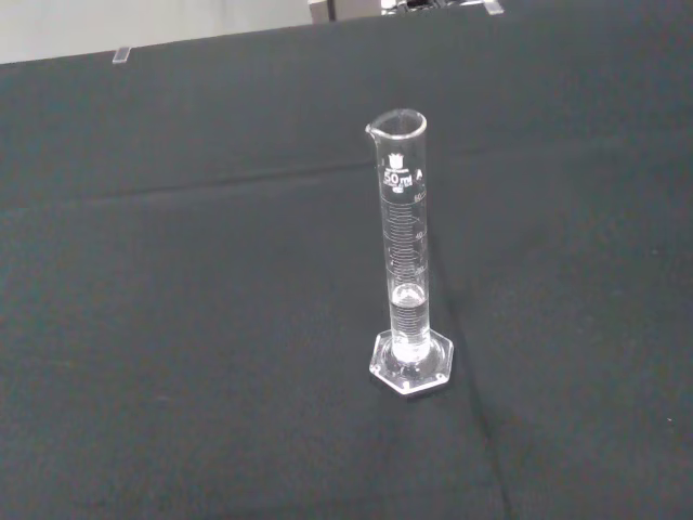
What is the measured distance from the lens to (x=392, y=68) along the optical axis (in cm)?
79.3

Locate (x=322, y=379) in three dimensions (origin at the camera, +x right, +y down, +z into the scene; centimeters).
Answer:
(-2.0, 8.5, 47.2)

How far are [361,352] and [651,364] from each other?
20.0 cm

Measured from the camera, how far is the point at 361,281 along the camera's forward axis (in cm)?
54.0

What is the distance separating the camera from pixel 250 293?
542 mm

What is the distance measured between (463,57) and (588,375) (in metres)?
0.471

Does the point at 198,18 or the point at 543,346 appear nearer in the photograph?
the point at 543,346

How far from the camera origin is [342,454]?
428mm

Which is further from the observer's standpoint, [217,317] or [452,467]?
[217,317]

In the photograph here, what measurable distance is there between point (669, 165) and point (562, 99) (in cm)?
14.5

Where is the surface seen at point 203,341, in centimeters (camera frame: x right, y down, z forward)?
(-11.2, 6.2, 50.9)

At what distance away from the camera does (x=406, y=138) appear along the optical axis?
33.4 cm

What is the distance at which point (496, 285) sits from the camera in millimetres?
523

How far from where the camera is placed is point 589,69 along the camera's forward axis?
0.748 m

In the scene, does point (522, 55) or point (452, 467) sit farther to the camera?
point (522, 55)

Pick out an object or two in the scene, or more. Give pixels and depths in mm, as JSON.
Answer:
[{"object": "graduated cylinder", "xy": [405, 250], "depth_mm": 390}]

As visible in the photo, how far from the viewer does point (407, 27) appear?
869mm

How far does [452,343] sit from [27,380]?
12.45 inches
